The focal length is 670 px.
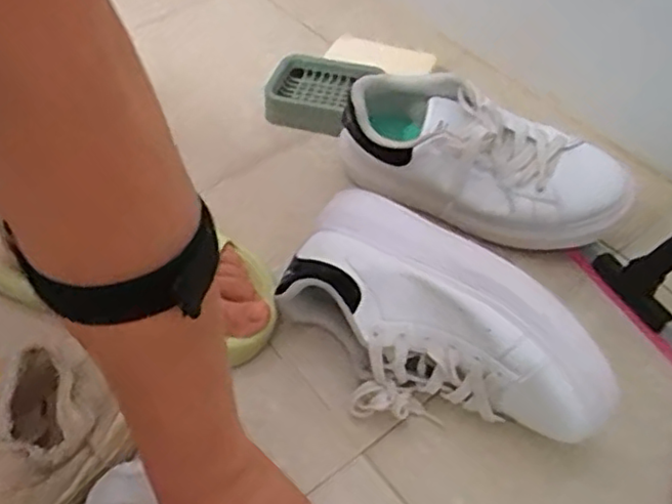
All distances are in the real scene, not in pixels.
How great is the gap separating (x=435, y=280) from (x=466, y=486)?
147 mm

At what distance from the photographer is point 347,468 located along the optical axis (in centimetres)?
47.3

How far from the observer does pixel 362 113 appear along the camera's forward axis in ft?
1.889

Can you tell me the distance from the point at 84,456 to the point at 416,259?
26.0 centimetres

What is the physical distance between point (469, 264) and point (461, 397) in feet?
0.319

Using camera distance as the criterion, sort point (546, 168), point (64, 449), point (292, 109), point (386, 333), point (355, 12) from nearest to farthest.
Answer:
point (64, 449) → point (386, 333) → point (546, 168) → point (292, 109) → point (355, 12)

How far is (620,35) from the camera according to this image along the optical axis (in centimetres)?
67.9

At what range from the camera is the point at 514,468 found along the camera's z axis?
486 millimetres

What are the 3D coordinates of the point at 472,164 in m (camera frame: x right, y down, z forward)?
(0.114, -0.073, 0.561)

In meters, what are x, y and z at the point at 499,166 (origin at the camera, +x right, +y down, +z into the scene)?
(0.136, -0.071, 0.560)

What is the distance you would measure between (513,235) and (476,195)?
0.048 metres

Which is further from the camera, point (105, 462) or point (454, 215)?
point (454, 215)

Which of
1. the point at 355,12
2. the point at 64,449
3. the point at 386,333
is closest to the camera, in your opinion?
the point at 64,449

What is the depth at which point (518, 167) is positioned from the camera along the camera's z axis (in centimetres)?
56.1

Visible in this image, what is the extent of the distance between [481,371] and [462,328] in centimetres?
3.3

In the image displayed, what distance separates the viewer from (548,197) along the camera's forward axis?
553 millimetres

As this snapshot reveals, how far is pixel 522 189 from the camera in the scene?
559 mm

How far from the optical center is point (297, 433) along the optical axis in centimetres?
48.7

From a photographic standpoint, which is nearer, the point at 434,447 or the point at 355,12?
the point at 434,447

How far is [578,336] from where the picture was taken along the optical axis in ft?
1.440

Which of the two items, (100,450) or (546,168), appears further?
(546,168)

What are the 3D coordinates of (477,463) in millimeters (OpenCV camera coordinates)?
(102, 152, 485)

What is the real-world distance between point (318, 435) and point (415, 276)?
13.5 cm
